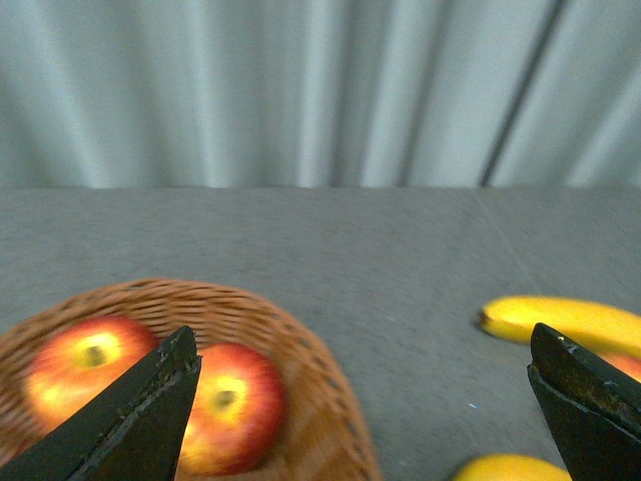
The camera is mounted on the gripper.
Query: If the two vertical halves of the frame changed places, would the apple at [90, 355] be found to the left of the centre line?
Result: no
Query: Does a rightward nudge carry the banana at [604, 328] toward the centre or away from the centre of the image?
Result: away from the centre
Query: Rotate this picture by 180°. Which side is the banana on relative to the apple, right or left?
Result: left
Query: Of the statements the apple is nearer or the banana is nearer, regarding closeness to the lens, which one holds?
Result: the apple is nearer
Query: Would a camera move just long enough to touch the banana be too short to touch the apple?
Result: no
